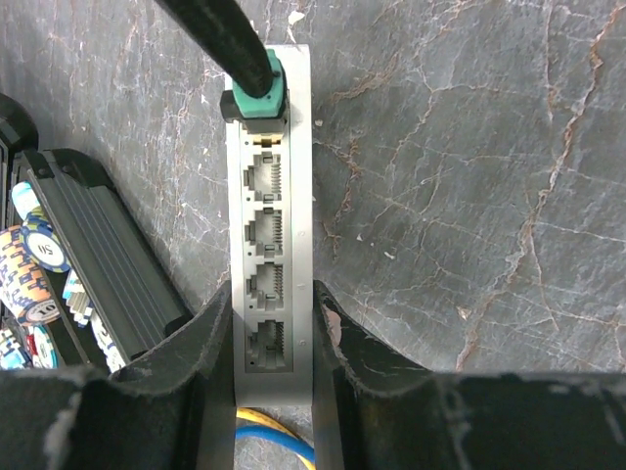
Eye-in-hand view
What's the range from the camera to the spot at (113, 428)?
[a] 21 mm [b] 40 mm [c] 11 mm

[b]

What's the range from the camera to the spot at (38, 166)?
[a] 128 mm [b] 266 mm [c] 61 mm

[b]

Not the pixel distance, the real one: how far is the spot at (617, 201) from the spot at (113, 428)?
[a] 54 mm [b] 128 mm [c] 83 mm

[b]

So how far away from us is the spot at (426, 251) in this picture?
[a] 154 mm [b] 601 mm [c] 78 mm [d] 304 mm

[a]

What's the range from the camera to the spot at (617, 201)?
[a] 116 mm [b] 167 mm

[a]

